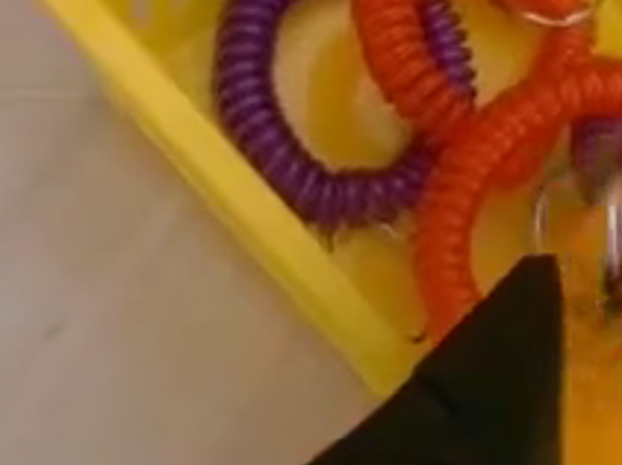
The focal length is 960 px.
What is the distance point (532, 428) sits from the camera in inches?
2.69

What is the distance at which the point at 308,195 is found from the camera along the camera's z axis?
0.569 ft

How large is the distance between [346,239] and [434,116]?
2.9cm

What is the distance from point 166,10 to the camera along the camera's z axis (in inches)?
6.77

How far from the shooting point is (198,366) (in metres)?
0.170

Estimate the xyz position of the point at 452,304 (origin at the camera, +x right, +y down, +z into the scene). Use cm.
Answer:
(2.3, 1.2, 15.7)

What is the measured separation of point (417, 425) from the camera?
0.226 feet

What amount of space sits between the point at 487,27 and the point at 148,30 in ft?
0.223

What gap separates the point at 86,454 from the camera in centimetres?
16.2

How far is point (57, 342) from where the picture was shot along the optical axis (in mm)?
166

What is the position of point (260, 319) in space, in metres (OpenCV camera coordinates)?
(-0.008, 0.015, 0.174)

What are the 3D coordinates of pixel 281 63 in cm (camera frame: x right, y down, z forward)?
(-0.5, -3.3, 18.6)

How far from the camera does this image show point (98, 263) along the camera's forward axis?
171 mm

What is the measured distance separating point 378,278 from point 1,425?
0.211 feet

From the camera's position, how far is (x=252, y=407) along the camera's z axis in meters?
0.169
